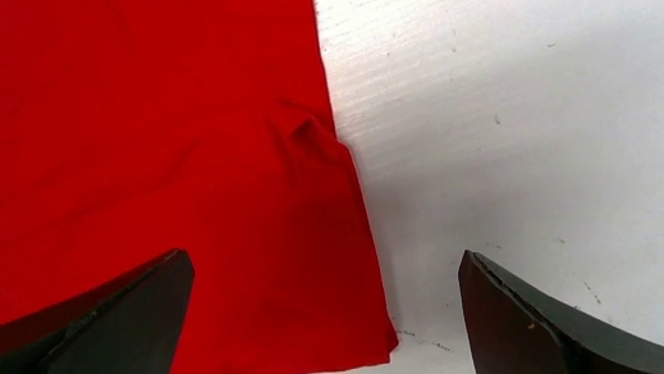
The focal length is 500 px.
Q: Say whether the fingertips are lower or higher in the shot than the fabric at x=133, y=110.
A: lower
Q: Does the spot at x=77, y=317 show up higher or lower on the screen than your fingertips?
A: lower
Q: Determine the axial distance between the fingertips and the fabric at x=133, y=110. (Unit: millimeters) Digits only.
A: 88
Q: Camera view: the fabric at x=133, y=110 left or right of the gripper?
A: left
